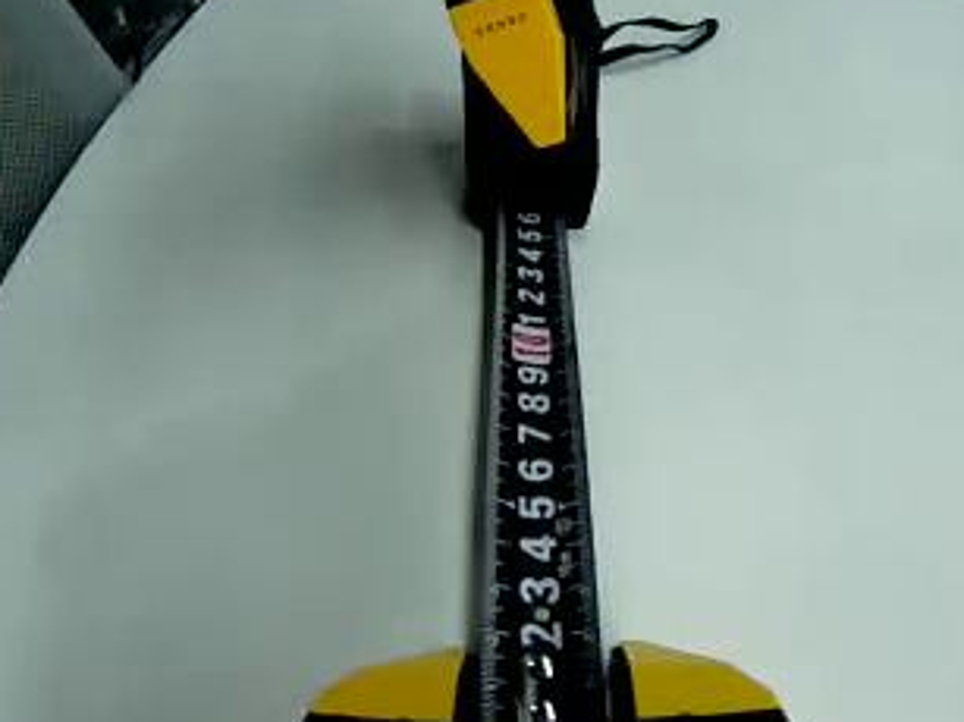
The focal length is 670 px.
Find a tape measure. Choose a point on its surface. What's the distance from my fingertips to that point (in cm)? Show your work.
Where the fingertips would meet: at (571, 641), depth: about 12.5 cm
Tape measure: at (544, 629), depth: about 11.6 cm
Forward = object depth - fingertip depth = 11.6 - 12.5 = -0.9 cm
Right of the fingertips: about -0.5 cm
Down from the fingertips: about -0.7 cm
Total distance = sqrt(forward^2 + right^2 + down^2) = sqrt((-0.9)^2 + (-0.5)^2 + (-0.7)^2) = 1.2 cm
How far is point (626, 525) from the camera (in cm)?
15.2
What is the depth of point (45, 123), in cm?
27.7
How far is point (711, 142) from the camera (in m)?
0.280
